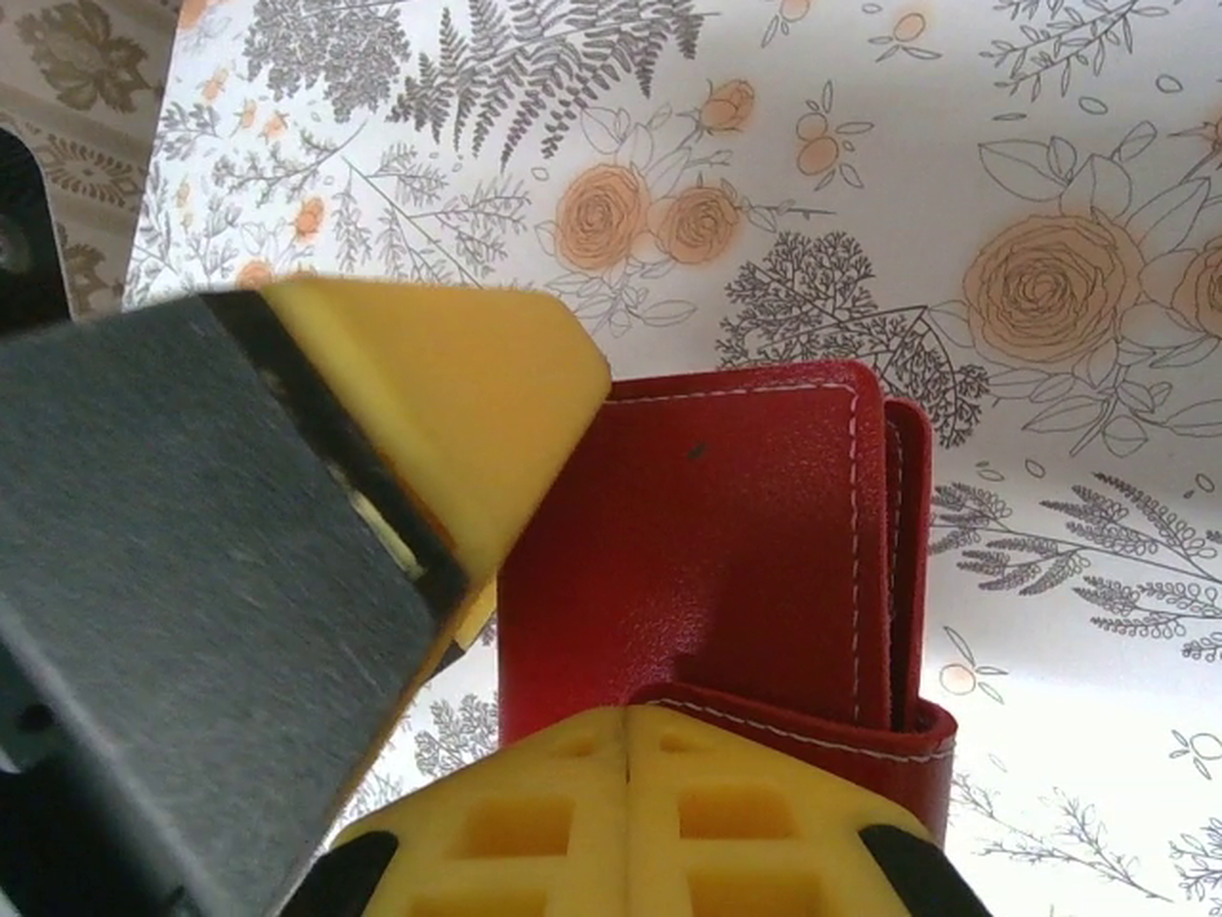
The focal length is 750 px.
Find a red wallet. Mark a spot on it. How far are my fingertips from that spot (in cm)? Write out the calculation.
Where the fingertips would meet: at (626, 742), depth: about 9.3 cm
Red wallet: at (718, 562), depth: about 9.5 cm
Ahead = object depth - fingertip depth = 9.5 - 9.3 = 0.2 cm
Right of the fingertips: about 1.2 cm
Down from the fingertips: about -2.2 cm
Total distance = sqrt(ahead^2 + right^2 + down^2) = sqrt(0.2^2 + 1.2^2 + (-2.2)^2) = 2.5 cm
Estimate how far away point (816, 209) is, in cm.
22.6
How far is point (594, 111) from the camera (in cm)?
27.5
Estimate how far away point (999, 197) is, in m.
0.199
